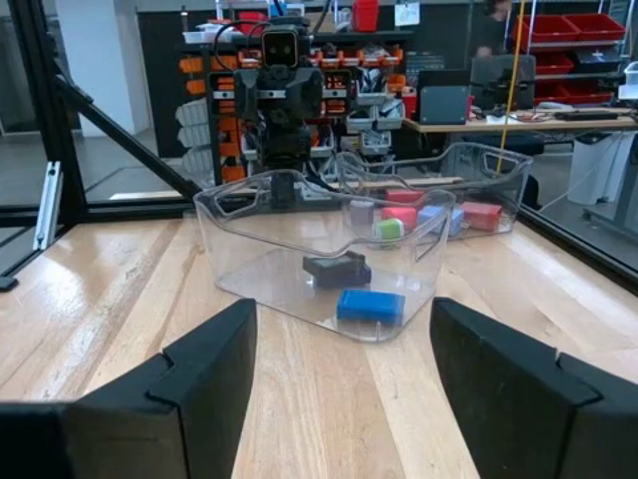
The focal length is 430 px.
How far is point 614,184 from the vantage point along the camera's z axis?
123.97 inches

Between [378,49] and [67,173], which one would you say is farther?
[378,49]

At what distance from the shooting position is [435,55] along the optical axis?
460.4 cm

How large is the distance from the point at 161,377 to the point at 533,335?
40.5 centimetres

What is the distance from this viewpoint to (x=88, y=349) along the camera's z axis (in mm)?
383

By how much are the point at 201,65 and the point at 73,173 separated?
2.062m

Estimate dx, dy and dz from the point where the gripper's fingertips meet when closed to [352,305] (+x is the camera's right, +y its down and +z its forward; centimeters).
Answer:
(2.5, 4.2, 29.1)

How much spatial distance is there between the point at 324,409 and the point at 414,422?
6.3cm

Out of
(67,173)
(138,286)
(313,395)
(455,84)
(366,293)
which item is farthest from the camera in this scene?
(455,84)

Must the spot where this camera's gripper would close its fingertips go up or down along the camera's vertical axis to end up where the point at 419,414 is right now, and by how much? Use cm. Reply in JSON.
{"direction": "down", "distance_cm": 10.6}

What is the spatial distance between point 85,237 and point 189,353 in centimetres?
67.0

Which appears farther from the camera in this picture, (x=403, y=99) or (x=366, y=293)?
(x=403, y=99)

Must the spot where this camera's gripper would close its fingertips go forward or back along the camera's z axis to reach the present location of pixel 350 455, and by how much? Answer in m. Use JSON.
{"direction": "forward", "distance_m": 0.166}

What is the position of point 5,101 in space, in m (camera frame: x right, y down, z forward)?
(-3.506, -1.540, 4.611)

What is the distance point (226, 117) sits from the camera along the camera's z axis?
257.8 cm

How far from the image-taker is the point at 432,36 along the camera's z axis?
455.7 centimetres

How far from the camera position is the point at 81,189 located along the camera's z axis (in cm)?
70.3

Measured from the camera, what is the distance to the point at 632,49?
15.850ft

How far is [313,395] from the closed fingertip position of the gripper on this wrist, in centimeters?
24.0

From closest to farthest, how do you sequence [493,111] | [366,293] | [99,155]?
1. [366,293]
2. [493,111]
3. [99,155]

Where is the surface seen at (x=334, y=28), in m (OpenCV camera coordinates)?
(0.079, -1.131, 2.302)

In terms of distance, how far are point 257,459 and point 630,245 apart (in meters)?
3.147

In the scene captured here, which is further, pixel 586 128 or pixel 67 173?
pixel 586 128

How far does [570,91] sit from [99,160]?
200.97 inches

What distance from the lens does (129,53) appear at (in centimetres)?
468.6

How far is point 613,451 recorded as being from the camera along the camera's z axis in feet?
0.171

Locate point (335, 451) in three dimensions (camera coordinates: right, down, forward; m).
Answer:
(0.011, 0.138, 0.279)
